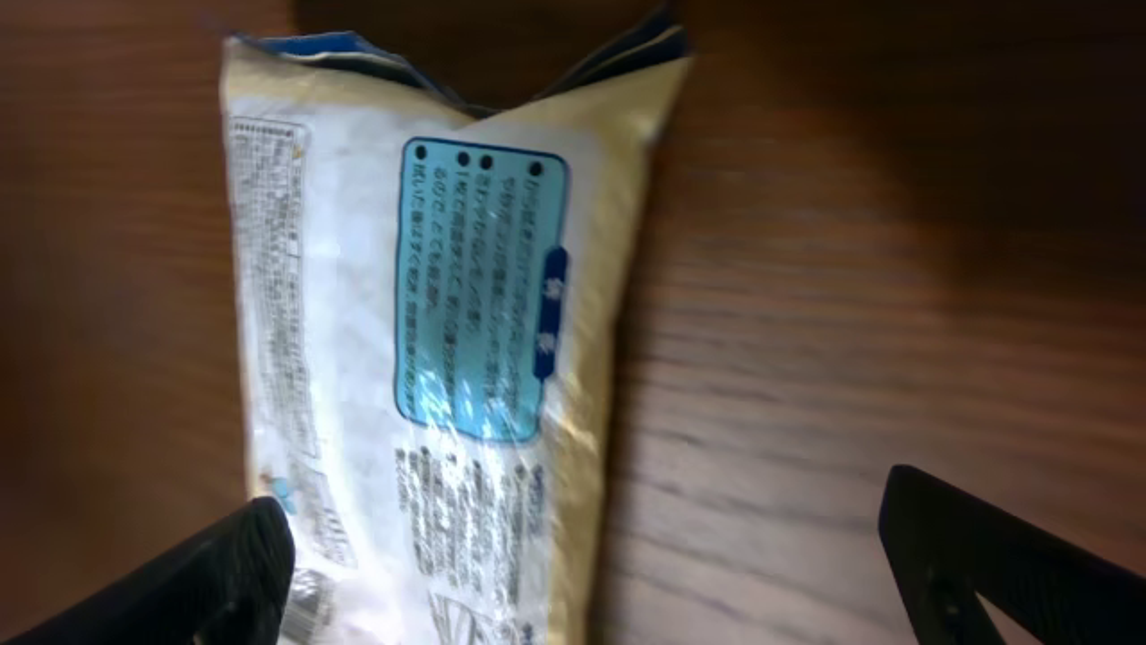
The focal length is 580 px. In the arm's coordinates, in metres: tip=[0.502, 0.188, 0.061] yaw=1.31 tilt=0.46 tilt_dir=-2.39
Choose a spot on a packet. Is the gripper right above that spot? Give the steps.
Packet: pixel (436, 212)
Spot straight below the gripper: (667, 406)
Offset right in the picture ≈ -0.040 m
Offset up in the picture ≈ 0.052 m
Picture right, in the arm's axes = (cos(yaw), sin(yaw)) = (cos(1.31), sin(1.31)) = (0.258, 0.966)
Picture up, in the arm's axes = (-sin(yaw), cos(yaw)) = (-0.966, 0.258)
Move = offset right × picture right + offset up × picture up = -0.040 × (0.258, 0.966) + 0.052 × (-0.966, 0.258) = (-0.061, -0.025) m
New position = tip + move = (0.502, 0.188) + (-0.061, -0.025) = (0.441, 0.163) m
Length of the move = √((-0.061)² + (-0.025)²) = 0.066 m
Lined up (within 0.02 m)? 0.066 ≥ 0.02, so no
